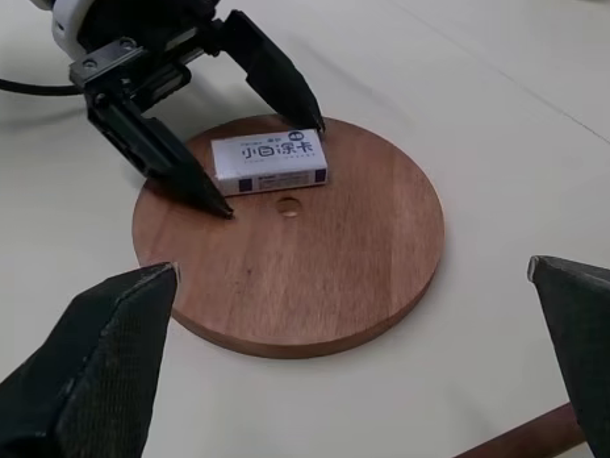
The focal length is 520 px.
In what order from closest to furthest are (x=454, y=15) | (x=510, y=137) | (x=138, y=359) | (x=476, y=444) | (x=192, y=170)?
1. (x=138, y=359)
2. (x=476, y=444)
3. (x=192, y=170)
4. (x=510, y=137)
5. (x=454, y=15)

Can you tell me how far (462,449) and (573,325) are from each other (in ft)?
0.380

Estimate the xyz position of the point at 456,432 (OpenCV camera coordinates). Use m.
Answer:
(0.056, 0.075, 0.189)

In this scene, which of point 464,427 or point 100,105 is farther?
point 100,105

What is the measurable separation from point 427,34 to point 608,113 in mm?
136

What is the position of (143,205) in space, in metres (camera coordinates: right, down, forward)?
(-0.074, -0.011, 0.238)

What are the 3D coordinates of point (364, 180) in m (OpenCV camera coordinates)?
(0.029, -0.024, 0.255)

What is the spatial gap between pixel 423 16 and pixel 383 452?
1.104ft

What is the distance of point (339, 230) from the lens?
0.233 meters

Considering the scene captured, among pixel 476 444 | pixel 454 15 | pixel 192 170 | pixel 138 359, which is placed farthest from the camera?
pixel 454 15

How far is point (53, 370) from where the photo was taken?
6.3 cm

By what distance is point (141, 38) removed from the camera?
0.245 meters

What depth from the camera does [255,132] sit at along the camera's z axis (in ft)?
0.894

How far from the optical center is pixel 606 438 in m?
0.077

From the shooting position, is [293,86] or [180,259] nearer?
[180,259]

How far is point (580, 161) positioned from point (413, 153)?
9.8cm

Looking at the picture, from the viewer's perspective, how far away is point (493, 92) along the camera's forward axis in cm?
33.6

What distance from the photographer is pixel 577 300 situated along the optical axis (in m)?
0.087

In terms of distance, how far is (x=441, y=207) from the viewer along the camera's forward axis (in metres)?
0.246

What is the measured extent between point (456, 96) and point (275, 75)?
0.126 meters

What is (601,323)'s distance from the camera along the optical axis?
7.9cm

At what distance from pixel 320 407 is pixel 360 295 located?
46 millimetres

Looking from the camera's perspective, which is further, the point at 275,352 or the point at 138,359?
the point at 275,352
